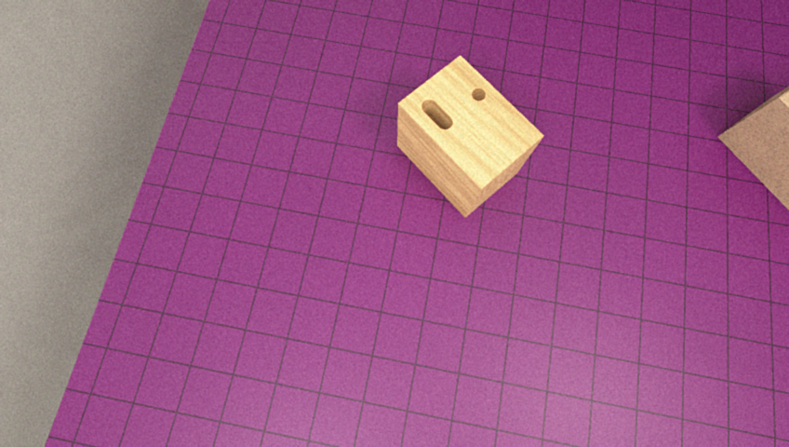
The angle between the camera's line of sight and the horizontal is 75°.
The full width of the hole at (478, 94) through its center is 7 millimetres.
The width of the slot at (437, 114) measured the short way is 8 millimetres.
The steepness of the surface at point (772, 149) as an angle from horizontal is 90°.
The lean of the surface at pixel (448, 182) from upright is 0°.
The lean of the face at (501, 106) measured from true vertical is 90°.
